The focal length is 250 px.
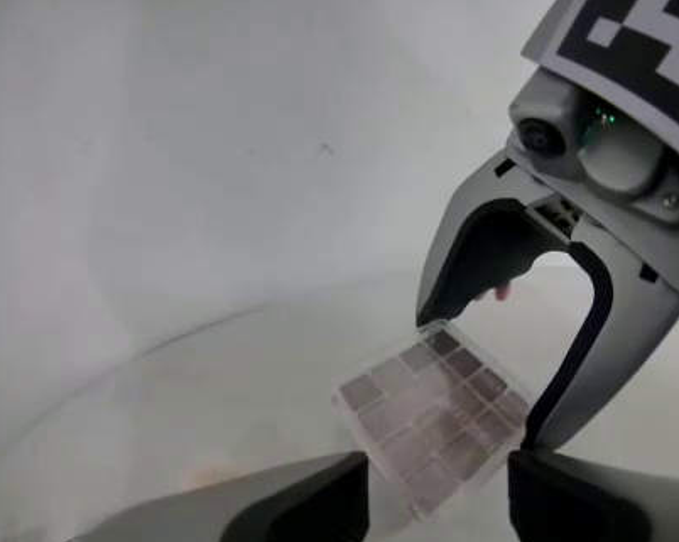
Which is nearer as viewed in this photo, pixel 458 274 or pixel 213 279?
pixel 458 274

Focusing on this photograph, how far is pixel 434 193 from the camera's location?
0.25m

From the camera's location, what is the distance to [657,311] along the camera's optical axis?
4.6 cm

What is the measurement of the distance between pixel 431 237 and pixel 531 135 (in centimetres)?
19.1

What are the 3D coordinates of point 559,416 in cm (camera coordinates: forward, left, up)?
(6.8, -9.1, -6.0)

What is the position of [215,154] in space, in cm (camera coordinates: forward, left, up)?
(18.6, 9.1, 8.5)

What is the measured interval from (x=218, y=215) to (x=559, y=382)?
0.800 feet

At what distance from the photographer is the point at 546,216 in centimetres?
10.2

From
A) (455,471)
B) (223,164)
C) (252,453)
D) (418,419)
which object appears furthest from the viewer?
(223,164)

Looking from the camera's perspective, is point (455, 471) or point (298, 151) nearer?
point (455, 471)

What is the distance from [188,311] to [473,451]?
24.0 cm

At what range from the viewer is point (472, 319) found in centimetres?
19.0

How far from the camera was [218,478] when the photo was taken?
112 mm

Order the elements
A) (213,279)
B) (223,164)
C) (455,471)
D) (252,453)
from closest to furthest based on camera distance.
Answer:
(455,471) < (252,453) < (223,164) < (213,279)

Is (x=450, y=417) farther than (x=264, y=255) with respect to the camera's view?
No

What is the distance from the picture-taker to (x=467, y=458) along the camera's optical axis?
79 millimetres

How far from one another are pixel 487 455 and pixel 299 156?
0.761 ft

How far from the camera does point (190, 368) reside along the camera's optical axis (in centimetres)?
18.8

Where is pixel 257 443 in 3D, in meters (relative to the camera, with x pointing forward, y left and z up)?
(0.128, 0.053, -0.094)

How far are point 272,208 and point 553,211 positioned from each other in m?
0.20

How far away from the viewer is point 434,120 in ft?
0.72

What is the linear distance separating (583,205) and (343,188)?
181 mm

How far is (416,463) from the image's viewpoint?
3.30 inches
